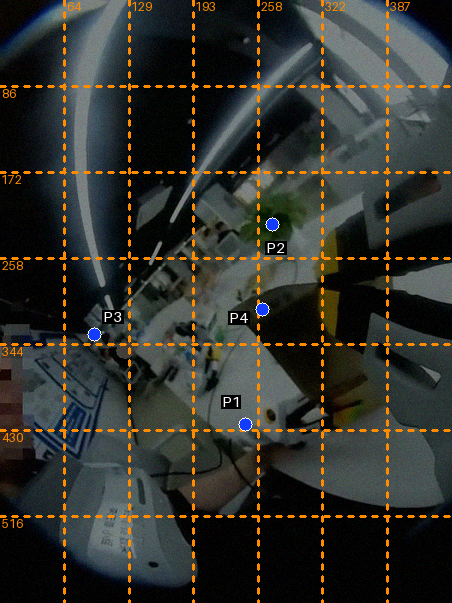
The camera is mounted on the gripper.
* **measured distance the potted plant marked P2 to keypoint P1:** 80 centimetres.
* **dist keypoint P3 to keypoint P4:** 601 centimetres.
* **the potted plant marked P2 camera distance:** 85 centimetres.
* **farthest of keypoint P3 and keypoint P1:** Keypoint P3.
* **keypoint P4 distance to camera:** 12 centimetres.
